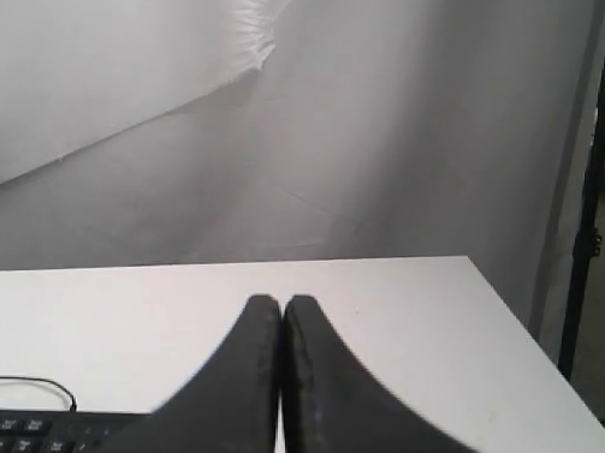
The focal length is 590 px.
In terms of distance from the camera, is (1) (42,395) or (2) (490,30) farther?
(2) (490,30)

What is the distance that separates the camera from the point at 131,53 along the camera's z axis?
2.652 ft

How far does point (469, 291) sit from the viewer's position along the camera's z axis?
0.684 m

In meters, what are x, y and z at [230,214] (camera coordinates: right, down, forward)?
(-0.115, -0.019, 0.942)

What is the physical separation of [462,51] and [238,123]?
34.3cm

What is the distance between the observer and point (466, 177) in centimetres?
95.6

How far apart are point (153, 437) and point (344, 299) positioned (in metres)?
0.599

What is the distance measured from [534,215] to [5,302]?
0.792 m

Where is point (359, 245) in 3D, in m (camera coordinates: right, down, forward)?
(0.093, 0.032, 0.985)

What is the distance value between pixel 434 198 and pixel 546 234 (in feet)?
0.669

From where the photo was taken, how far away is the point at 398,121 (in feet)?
2.970

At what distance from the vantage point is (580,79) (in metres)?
0.911

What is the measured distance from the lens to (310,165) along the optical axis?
0.921 metres

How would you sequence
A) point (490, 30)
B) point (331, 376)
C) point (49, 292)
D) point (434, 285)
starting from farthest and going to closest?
1. point (490, 30)
2. point (434, 285)
3. point (49, 292)
4. point (331, 376)

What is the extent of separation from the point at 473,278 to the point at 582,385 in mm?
1296

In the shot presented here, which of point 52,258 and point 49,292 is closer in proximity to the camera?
point 49,292

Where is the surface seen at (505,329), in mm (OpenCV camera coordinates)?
(203, 103, 614)

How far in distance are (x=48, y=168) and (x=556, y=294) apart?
861 mm

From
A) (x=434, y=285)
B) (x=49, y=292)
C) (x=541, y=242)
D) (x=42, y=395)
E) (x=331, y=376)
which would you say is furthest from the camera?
(x=541, y=242)

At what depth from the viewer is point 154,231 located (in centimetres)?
93.6

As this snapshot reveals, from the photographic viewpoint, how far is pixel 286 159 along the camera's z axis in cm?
91.3

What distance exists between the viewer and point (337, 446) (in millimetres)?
64

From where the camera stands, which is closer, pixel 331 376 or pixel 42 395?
pixel 331 376
